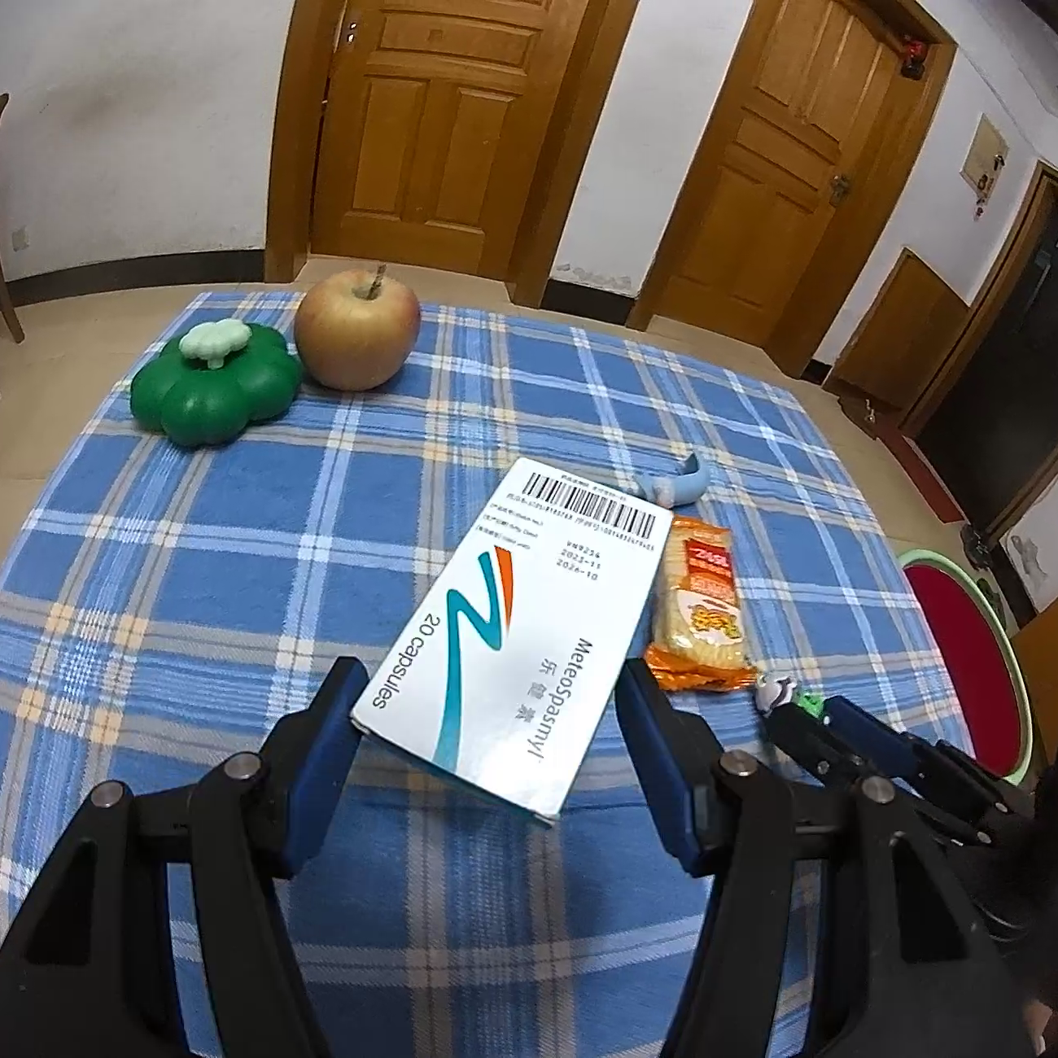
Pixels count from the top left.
Input: which direction does the green pumpkin-shaped container near (215,382) have to move sideways to be centered in the pic?
Output: right
Input: hey, in this photo is the orange snack packet on the left or right side of the green pumpkin-shaped container near (215,382)?
Output: right
Input: To place the white medicine box near (510,634) at the orange snack packet, which direction across the image would it travel, left or right?
Output: right
